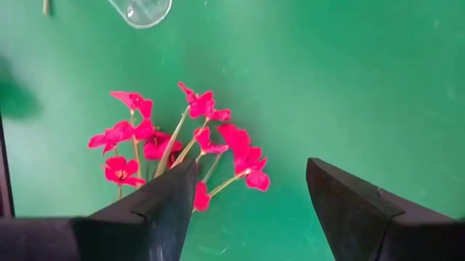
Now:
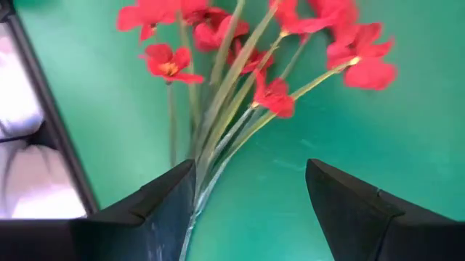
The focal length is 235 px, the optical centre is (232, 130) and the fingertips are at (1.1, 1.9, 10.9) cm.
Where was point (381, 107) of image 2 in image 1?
[266, 202]
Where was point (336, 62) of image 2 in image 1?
[237, 171]
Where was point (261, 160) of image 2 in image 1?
[191, 246]
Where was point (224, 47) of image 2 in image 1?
[164, 158]
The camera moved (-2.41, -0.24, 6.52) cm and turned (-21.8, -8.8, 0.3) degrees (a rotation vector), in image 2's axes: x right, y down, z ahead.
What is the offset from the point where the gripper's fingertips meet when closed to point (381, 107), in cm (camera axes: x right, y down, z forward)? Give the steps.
Match in image 1: (266, 202)
Lens distortion: small
Without the rotation = (266, 202) rotated by (21.8, 8.8, -0.3) degrees = (302, 111)
Shift in x = 302 − 381 = -79 px
Pixels from centre = 302 − 232 = 70 px
Depth = (focal length × move right − pixels from centre × move ahead) / shift = (235 × (-2.41) − 70 × 6.52) / (-79) = (-566.35 − 456.4) / (-79) = -1022.75 / (-79) = 12.9 cm
Right of the camera = (x − centre x) × depth / focal length = (381 − 232) × 12.9 / 235 = 8.2 cm
Down from the camera = (y − centre y) × depth / focal length = (107 − 130) × 12.9 / 235 = -1.3 cm
From the fingertips = (right, down, depth) − fingertips = (8.2, -1.3, 12.9) − (1.1, 1.9, 10.9) = (7.1, -3.2, 2.0) cm
Would closing now pinch that exact spot? no
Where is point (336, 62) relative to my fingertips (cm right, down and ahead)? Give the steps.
Match in image 1: (237, 171)
Lens distortion: small
Without the rotation = (237, 171) rotated by (21.8, 8.8, -0.3) degrees = (274, 80)
Shift in x = 274 − 336 = -62 px
Pixels from centre = 274 − 232 = 42 px
Depth = (focal length × move right − pixels from centre × move ahead) / shift = (235 × (-2.41) − 42 × 6.52) / (-62) = (-566.35 − 273.84) / (-62) = -840.19 / (-62) = 13.6 cm
Right of the camera = (x − centre x) × depth / focal length = (336 − 232) × 13.6 / 235 = 6.0 cm
Down from the camera = (y − centre y) × depth / focal length = (62 − 130) × 13.6 / 235 = -3.9 cm
From the fingertips = (right, down, depth) − fingertips = (6.0, -3.9, 13.6) − (1.1, 1.9, 10.9) = (4.9, -5.8, 2.7) cm
Would closing now pinch that exact spot? no
